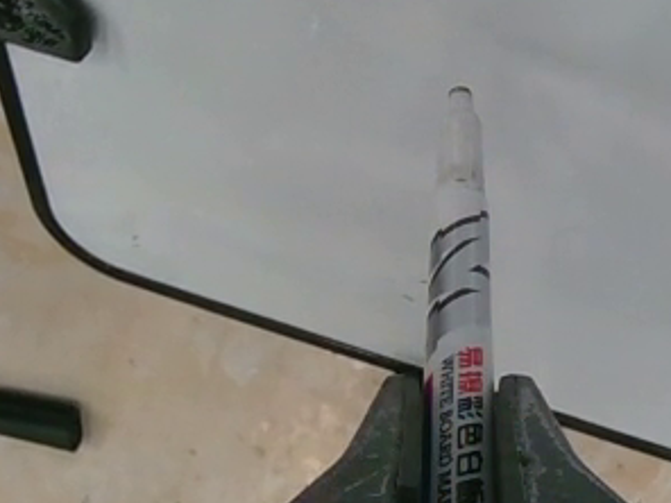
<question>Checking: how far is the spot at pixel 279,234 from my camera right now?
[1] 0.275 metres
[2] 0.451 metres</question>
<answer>[1] 0.275 metres</answer>
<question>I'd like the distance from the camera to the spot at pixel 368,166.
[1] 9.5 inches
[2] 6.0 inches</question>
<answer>[1] 9.5 inches</answer>
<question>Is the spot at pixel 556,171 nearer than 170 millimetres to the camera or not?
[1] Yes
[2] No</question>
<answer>[2] No</answer>
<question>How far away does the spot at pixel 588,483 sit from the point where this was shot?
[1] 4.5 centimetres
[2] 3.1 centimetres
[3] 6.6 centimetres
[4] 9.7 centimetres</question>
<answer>[4] 9.7 centimetres</answer>
